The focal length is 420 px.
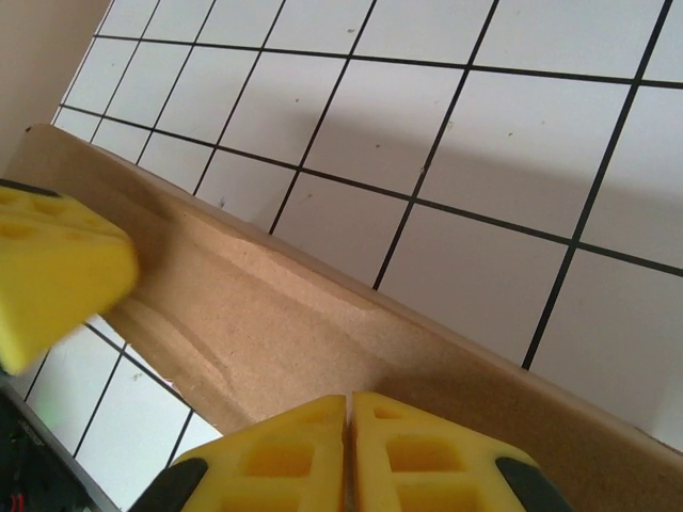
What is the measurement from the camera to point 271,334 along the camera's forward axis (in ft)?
0.368

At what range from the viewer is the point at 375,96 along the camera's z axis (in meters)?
0.316

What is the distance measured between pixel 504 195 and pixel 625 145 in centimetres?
6.8

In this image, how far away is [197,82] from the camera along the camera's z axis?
0.417m

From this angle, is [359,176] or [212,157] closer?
[359,176]

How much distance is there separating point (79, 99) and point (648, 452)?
624mm

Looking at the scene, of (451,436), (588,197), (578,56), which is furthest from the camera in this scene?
(578,56)

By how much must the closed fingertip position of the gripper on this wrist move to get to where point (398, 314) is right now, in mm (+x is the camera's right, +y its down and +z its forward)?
(11, -22, 4)

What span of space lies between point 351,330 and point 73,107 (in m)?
0.571

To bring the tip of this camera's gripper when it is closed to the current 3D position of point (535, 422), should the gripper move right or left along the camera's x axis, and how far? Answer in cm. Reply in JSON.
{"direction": "right", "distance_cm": 3.6}

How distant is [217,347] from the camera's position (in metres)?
0.120

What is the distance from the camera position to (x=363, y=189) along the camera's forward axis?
0.300m

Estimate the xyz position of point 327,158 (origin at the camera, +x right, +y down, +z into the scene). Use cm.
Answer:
(-1.1, -7.8, 32.1)

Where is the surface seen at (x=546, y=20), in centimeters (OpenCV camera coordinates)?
(13.3, -15.5, 27.0)

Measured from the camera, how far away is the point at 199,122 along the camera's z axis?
40.0 centimetres

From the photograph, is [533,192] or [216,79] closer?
[533,192]

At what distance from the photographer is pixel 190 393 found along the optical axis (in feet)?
0.402

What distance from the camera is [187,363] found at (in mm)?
124

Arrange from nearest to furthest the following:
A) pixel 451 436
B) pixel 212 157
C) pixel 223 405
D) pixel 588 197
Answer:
1. pixel 451 436
2. pixel 223 405
3. pixel 588 197
4. pixel 212 157

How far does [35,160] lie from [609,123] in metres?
0.299

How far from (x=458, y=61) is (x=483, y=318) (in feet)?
0.588

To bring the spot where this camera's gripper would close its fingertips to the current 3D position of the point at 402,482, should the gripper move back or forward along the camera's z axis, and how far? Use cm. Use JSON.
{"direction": "back", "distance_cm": 3.5}

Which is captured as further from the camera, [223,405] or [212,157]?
[212,157]

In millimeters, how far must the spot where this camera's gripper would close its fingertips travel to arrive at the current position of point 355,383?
9

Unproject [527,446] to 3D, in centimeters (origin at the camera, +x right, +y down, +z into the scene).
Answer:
(3.7, 3.7, 8.3)

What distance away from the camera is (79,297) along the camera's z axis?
11.3cm

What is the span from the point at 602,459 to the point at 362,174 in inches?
9.78
